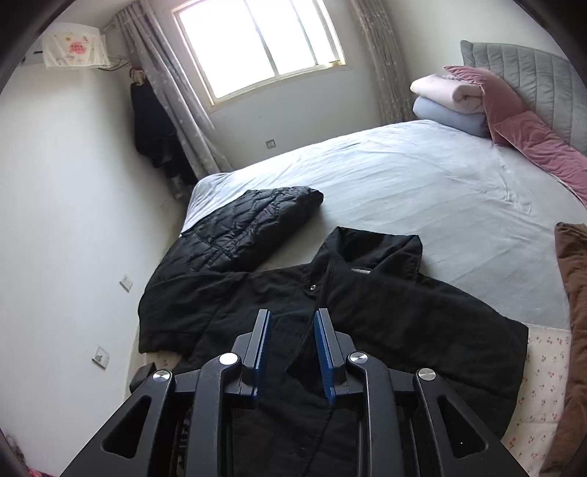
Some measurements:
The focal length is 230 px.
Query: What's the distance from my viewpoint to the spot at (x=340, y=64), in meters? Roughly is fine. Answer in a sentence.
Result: The estimated depth of the spot at (x=340, y=64) from the camera is 1.55 meters.
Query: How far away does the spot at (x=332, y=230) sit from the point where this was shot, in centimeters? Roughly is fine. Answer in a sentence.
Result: Looking through the camera, the spot at (x=332, y=230) is about 52 centimeters away.
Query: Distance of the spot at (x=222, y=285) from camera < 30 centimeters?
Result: no
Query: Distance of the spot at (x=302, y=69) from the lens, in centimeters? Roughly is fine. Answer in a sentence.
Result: The spot at (x=302, y=69) has a depth from the camera of 160 centimeters.
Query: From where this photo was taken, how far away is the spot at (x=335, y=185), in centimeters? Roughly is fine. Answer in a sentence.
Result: The camera is separated from the spot at (x=335, y=185) by 74 centimeters.
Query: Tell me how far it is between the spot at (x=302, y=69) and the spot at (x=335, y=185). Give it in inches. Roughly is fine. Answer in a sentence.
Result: distance from the spot at (x=302, y=69) to the spot at (x=335, y=185) is roughly 68 inches
